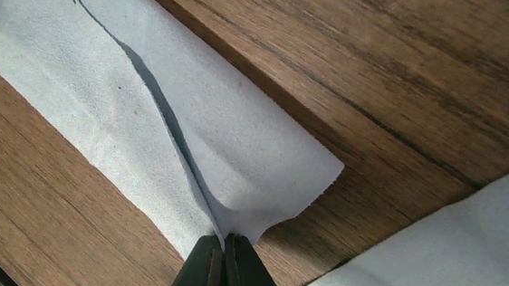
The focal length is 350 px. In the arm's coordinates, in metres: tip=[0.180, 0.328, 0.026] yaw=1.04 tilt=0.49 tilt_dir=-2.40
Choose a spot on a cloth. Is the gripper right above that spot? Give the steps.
Cloth: at (196, 146)
Spot straight below the gripper: (230, 247)
Error right in the image ≈ -0.013 m
Error up in the image ≈ 0.027 m
Image right, in the arm's axes = (cos(yaw), sin(yaw)) = (cos(1.04), sin(1.04)) = (0.506, 0.862)
Image up, in the arm's axes = (-sin(yaw), cos(yaw)) = (-0.862, 0.506)
Move = error right * image right + error up * image up = -0.013 * (0.506, 0.862) + 0.027 * (-0.862, 0.506) = (-0.030, 0.002) m
Target = tip + move = (0.180, 0.328) + (-0.030, 0.002) = (0.150, 0.330) m
Length of the move = sqrt((-0.030)^2 + 0.002^2) = 0.030 m
Lined up (within 0.02 m)? 0.030 >= 0.02, so no
